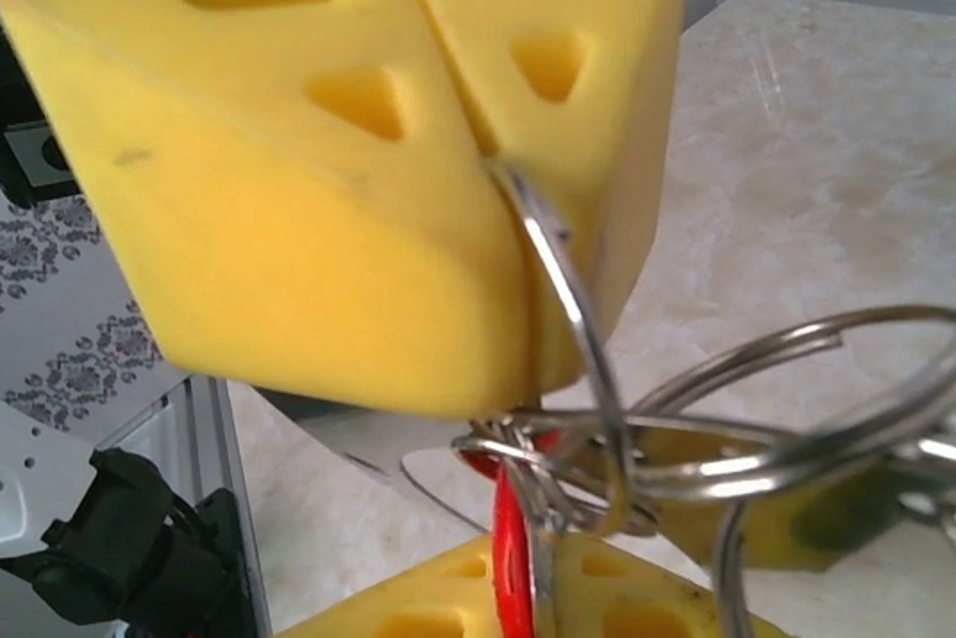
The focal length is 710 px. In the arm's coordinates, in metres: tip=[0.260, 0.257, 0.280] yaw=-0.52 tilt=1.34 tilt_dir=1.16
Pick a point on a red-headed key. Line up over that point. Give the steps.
Red-headed key: at (513, 560)
Where the gripper would land: (535, 573)
Error right in the picture ~ 0.007 m, after correcting for the viewing angle (in raw pixels, the point is left of the landing spot)
Error up in the picture ~ -0.011 m
Picture right, in the arm's axes = (cos(yaw), sin(yaw)) = (cos(-0.52), sin(-0.52)) = (0.868, -0.497)
Picture up, in the arm's axes = (-sin(yaw), cos(yaw)) = (0.497, 0.868)
Move = error right * picture right + error up * picture up = 0.007 * (0.868, -0.497) + (-0.011) * (0.497, 0.868) = (0.001, -0.013) m
Target = tip + move = (0.260, 0.257) + (0.001, -0.013) = (0.261, 0.244) m
Length of the move = sqrt(0.001**2 + (-0.013)**2) = 0.013 m
Lined up before moving (within 0.02 m)? 0.013 < 0.02, so yes
